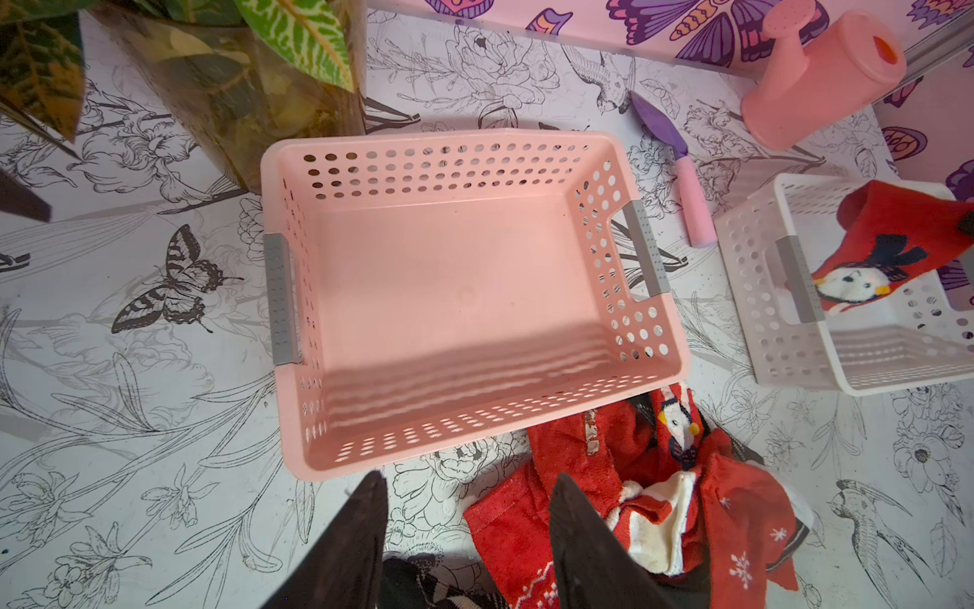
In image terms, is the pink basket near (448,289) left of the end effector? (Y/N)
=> Y
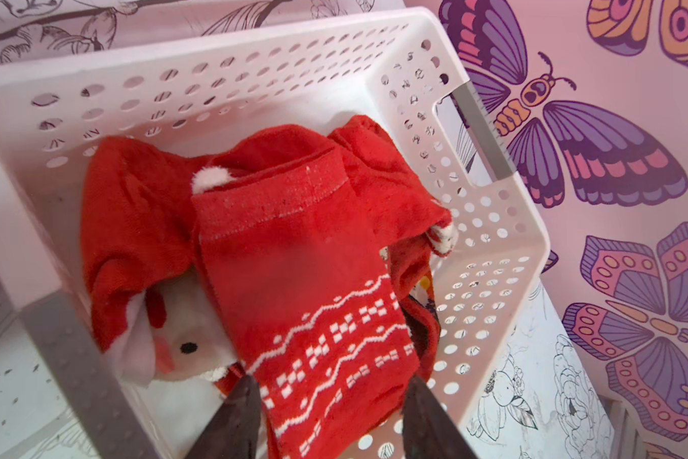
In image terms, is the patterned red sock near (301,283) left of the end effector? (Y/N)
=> Y
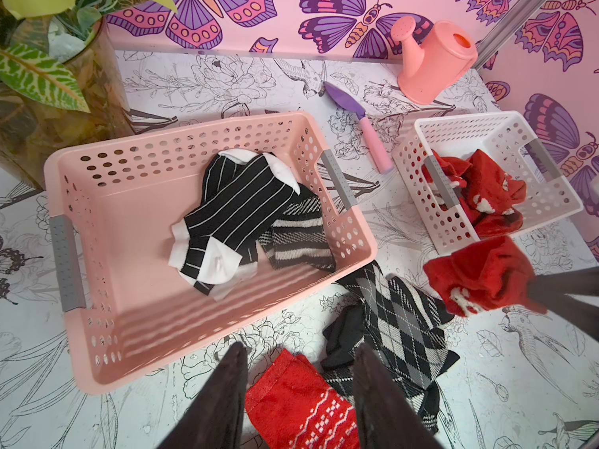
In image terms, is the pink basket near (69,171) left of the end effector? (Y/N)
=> Y
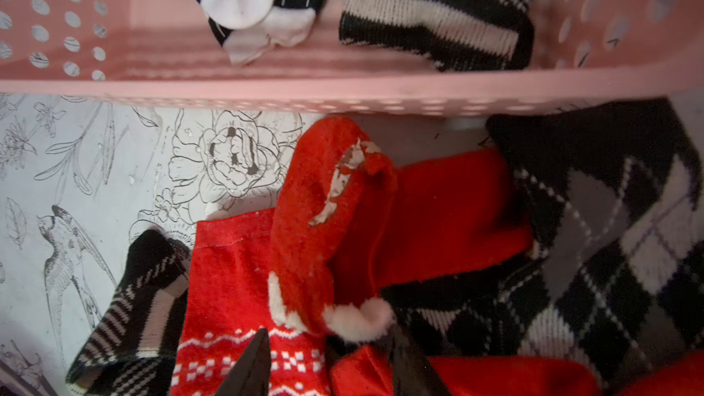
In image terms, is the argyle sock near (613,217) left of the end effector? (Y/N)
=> N
